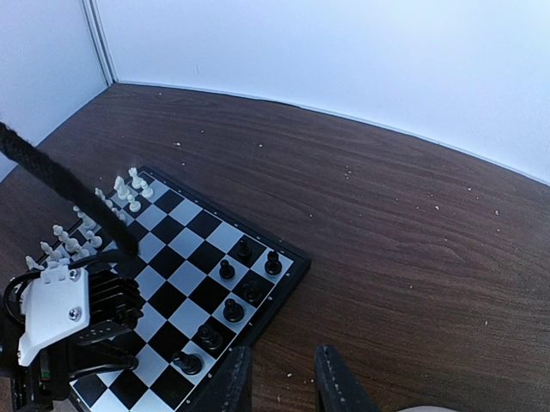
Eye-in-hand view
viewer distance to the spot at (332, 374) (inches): 2.8
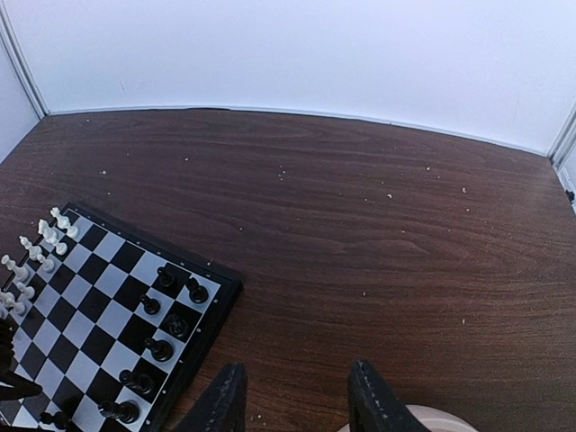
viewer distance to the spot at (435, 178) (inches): 15.1
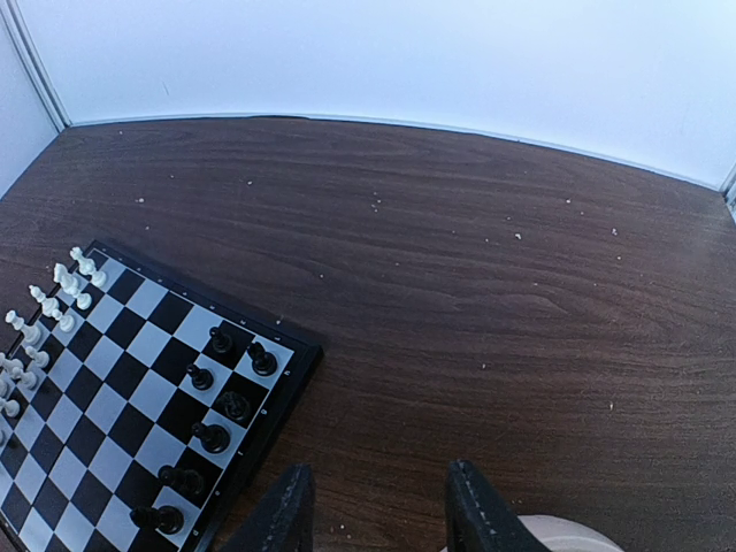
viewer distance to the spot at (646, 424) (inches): 9.1
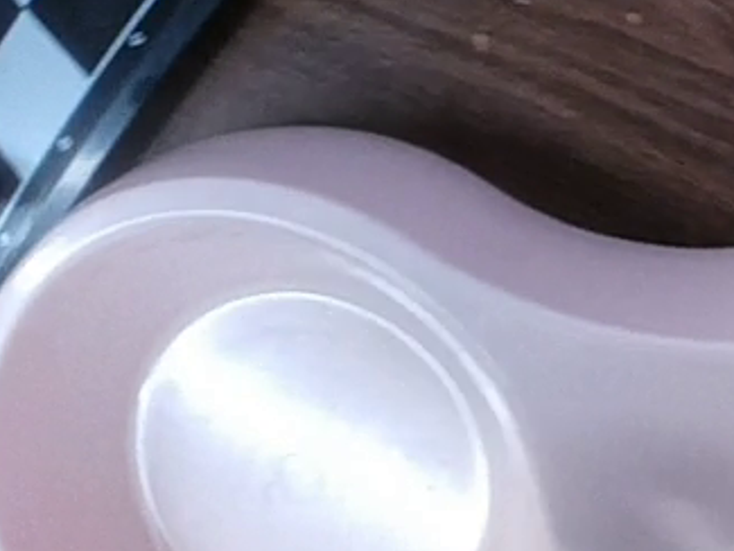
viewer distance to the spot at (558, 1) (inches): 6.4
